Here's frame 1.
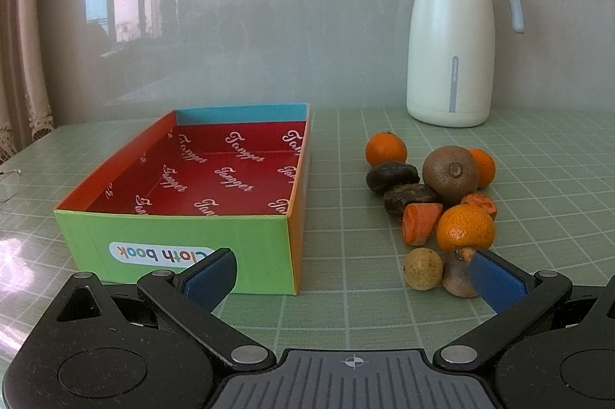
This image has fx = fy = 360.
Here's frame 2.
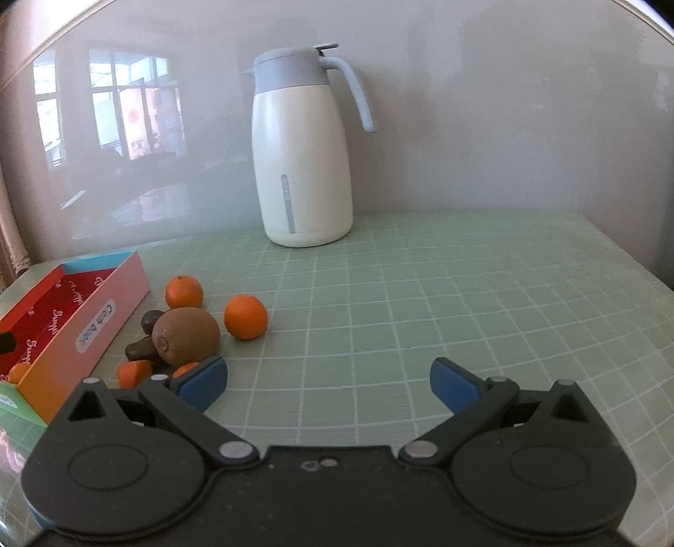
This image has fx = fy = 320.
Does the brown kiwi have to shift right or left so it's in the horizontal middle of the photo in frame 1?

left

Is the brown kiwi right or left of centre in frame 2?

left

